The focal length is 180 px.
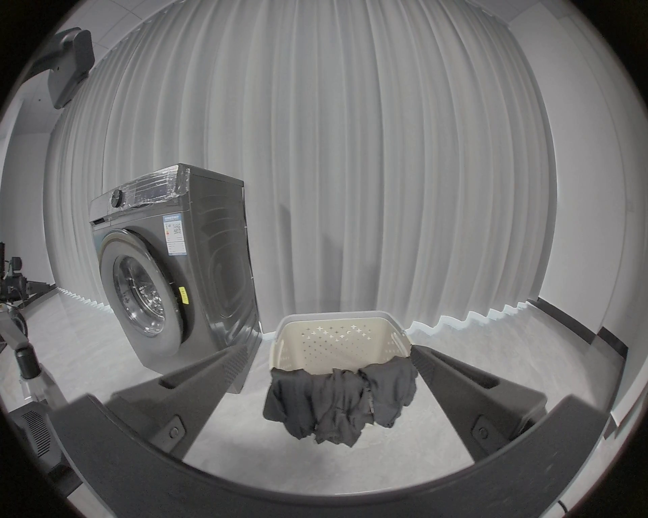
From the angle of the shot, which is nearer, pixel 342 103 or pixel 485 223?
pixel 342 103

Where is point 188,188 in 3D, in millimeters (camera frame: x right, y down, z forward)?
(-357, -185, 370)

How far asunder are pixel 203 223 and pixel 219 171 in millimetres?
462

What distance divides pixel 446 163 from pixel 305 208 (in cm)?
75.2

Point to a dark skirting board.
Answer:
[574, 323]

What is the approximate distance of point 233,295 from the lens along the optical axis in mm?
636

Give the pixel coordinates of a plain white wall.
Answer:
(587, 203)

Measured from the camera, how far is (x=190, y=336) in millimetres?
473

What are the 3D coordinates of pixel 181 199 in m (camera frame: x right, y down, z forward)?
(-0.367, -0.152, 0.359)

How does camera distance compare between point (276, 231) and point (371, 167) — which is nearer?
point (371, 167)

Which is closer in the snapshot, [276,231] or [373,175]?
[373,175]

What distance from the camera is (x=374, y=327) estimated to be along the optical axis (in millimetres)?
603

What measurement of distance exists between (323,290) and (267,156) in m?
0.74

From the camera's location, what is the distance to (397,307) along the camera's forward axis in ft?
3.07

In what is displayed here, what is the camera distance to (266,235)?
2.756 feet

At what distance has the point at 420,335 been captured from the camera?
3.028 feet

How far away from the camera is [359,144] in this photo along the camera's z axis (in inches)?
27.63

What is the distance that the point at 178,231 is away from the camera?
378 mm

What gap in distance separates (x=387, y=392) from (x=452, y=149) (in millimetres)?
1058
